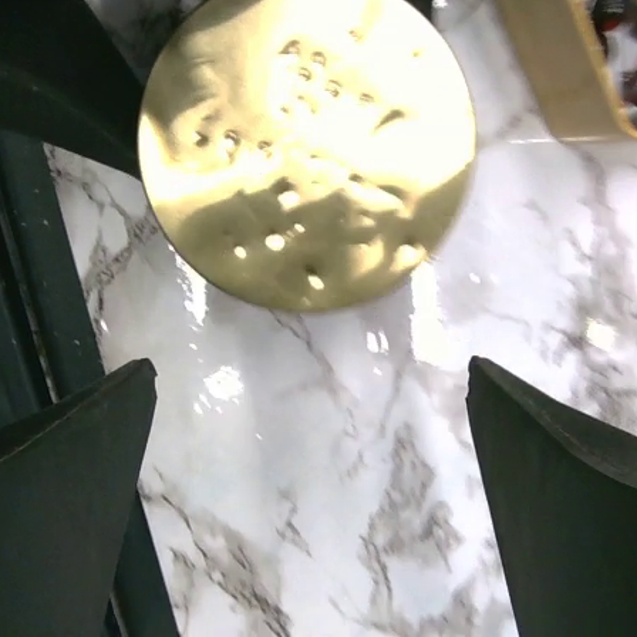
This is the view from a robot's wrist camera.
- What's the approach distance from the fingertips to the round gold lid? A rough figure will do.
- approximately 4 centimeters
